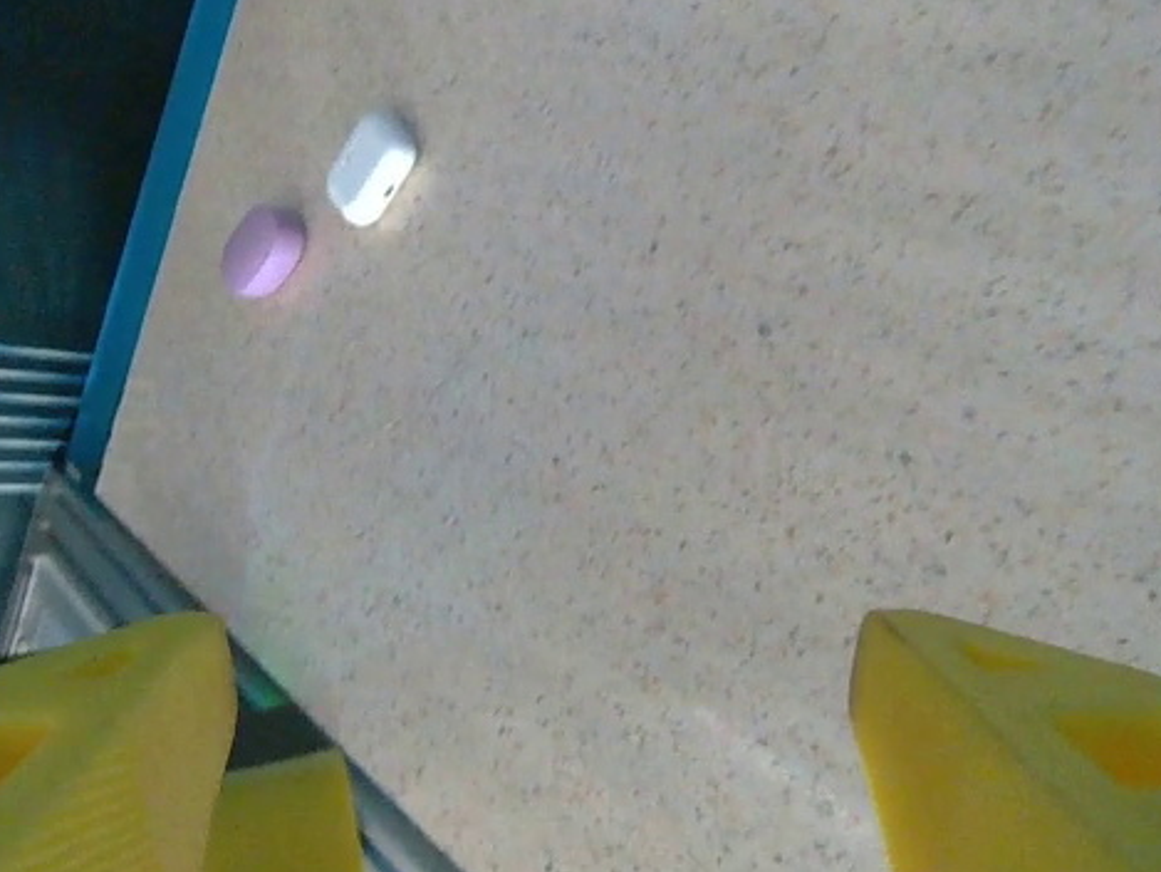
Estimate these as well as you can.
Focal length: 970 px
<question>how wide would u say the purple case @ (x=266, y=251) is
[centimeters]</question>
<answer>Around 4.3 centimeters across.</answer>
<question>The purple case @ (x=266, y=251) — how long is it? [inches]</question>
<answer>Probably 2.4 inches.</answer>
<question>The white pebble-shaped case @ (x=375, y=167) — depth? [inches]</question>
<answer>I'd estimate 20.3 inches.</answer>
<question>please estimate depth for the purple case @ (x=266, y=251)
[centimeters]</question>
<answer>Somewhere near 56.3 centimeters.</answer>
